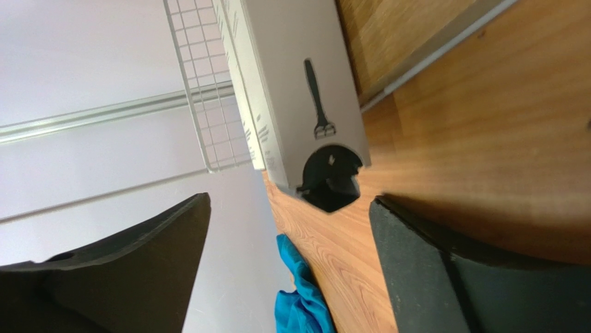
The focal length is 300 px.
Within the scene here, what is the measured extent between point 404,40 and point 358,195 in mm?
54

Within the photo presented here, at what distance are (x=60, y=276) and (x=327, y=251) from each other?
0.245 metres

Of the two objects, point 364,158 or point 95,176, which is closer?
point 364,158

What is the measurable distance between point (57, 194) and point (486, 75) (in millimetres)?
837

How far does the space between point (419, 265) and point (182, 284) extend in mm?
86

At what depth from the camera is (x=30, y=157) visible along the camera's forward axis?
658 millimetres

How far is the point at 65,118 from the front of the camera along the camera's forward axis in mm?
653

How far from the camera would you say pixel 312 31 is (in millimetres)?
101

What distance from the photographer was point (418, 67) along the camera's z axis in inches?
3.67

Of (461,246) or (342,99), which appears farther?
(342,99)

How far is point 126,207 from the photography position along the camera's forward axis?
69.7cm

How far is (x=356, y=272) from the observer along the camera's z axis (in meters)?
0.213

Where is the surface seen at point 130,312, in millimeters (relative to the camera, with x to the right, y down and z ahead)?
(-43, 39, 79)

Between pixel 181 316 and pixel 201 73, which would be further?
pixel 201 73

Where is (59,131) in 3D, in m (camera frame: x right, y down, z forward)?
(-0.523, -0.077, 0.663)

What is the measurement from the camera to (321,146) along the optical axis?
0.102 metres

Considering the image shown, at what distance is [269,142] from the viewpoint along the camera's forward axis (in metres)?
0.118
